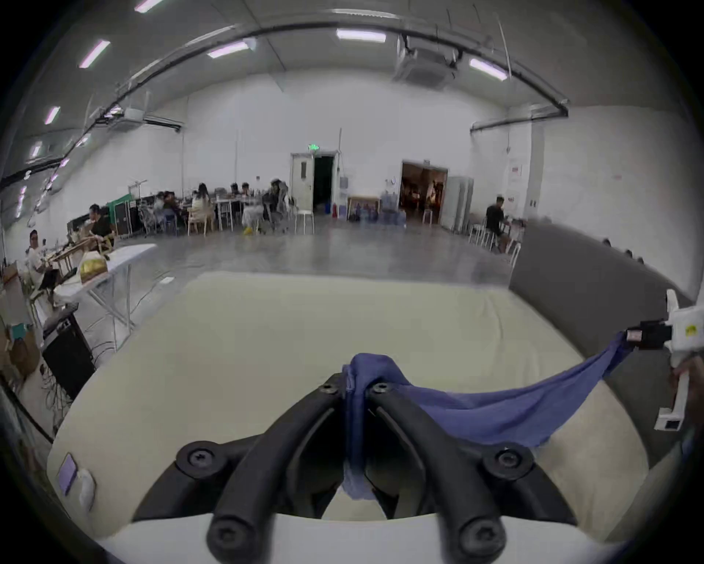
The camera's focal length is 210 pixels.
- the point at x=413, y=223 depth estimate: 6.73 meters
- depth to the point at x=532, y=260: 0.91 meters
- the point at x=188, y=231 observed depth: 3.89 meters
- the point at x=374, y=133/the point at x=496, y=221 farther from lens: The point at x=374, y=133
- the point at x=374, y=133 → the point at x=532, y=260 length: 6.38 meters
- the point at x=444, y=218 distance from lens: 6.35 meters
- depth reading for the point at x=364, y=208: 5.98 meters
